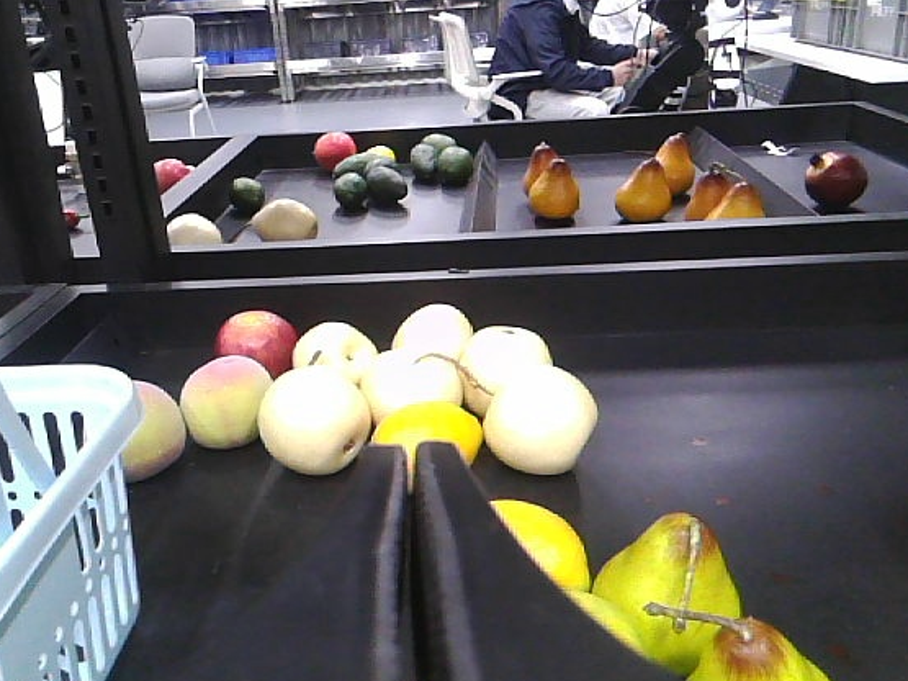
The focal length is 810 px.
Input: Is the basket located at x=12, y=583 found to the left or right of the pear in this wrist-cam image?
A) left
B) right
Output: A
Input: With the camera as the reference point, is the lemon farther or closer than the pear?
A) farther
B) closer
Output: B
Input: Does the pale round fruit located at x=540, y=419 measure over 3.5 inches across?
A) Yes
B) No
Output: B
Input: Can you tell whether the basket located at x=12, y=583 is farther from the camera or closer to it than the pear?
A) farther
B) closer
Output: B
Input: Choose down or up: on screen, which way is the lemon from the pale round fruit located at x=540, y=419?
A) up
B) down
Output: B
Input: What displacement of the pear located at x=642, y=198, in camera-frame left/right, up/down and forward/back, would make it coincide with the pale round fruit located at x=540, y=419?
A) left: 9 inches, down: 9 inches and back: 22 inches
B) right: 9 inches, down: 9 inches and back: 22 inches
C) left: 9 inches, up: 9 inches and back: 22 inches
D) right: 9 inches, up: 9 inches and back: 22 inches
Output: A
